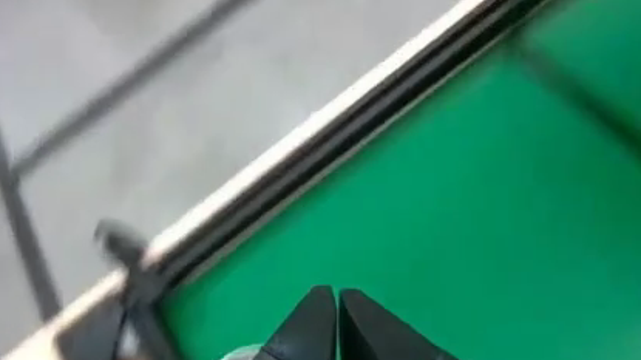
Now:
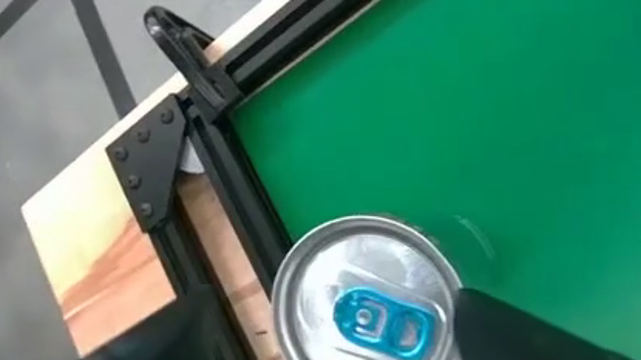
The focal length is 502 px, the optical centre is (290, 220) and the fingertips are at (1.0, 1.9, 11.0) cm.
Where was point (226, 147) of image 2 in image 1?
[157, 330]
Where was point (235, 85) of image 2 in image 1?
[164, 281]
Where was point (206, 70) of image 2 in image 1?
[143, 270]
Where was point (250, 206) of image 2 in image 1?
out of view
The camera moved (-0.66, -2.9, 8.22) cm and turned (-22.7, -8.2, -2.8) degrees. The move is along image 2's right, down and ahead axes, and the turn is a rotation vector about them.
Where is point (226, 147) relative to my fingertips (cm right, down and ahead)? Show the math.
Match in image 1: (157, 330)
Lens distortion: small
Without the rotation = (157, 330) rotated by (22.7, 8.2, 2.8) degrees = (233, 123)
Parallax in y = 123 - 147 = -24 px
Pixels from centre = 123 - 220 = -97 px
Depth = (focal length * move down - pixels from centre * move ahead) / parallax = (502 * (-2.9) - (-97) * 8.22) / (-24) = (-1455.8 - (-797.34)) / (-24) = -658.46 / (-24) = 27.4 cm
Right of the camera = (x - centre x) * depth / focal length = (226 - 290) * 27.4 / 502 = -3.5 cm
Down from the camera = (y - centre y) * depth / focal length = (147 - 220) * 27.4 / 502 = -4.0 cm
From the fingertips = (right, down, depth) - fingertips = (-3.5, -4.0, 27.4) - (1.0, 1.9, 11.0) = (-4.5, -5.9, 16.4) cm
Between the fingers? no
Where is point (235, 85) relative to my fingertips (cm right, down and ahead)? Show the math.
Match in image 1: (164, 281)
Lens distortion: small, but there's too little parallax to triangulate reliably
Depth ≈ 26.9 cm
Right of the camera = (x - centre x) * depth / focal length = (235 - 290) * 26.9 / 502 = -2.9 cm
Down from the camera = (y - centre y) * depth / focal length = (85 - 220) * 26.9 / 502 = -7.2 cm
From the fingertips = (right, down, depth) - fingertips = (-2.9, -7.2, 26.9) - (1.0, 1.9, 11.0) = (-3.9, -9.1, 15.9) cm
Between the fingers? no
